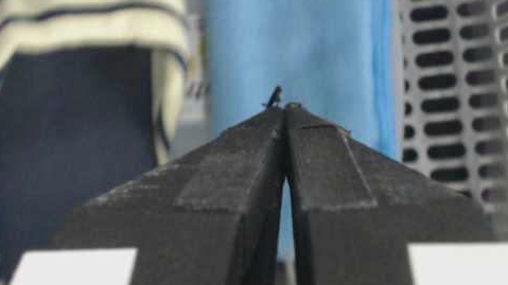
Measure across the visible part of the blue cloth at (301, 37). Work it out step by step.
Actual size ≈ 8.8 cm
Edge pixels: (206, 42), (390, 33)
Size in the image = sqrt((390 - 206)^2 + (42 - 33)^2) = 184 px
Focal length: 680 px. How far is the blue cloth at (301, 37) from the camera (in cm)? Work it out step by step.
Depth = focal length * actual size / size in the image = 680 * 8.8 / 184 = 32.5 cm
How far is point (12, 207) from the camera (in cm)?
31.9
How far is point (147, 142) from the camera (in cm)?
32.2
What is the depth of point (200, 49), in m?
0.341
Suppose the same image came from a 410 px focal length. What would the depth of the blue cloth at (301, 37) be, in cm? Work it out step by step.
Depth = focal length * actual size / size in the image = 410 * 8.8 / 184 = 19.6 cm
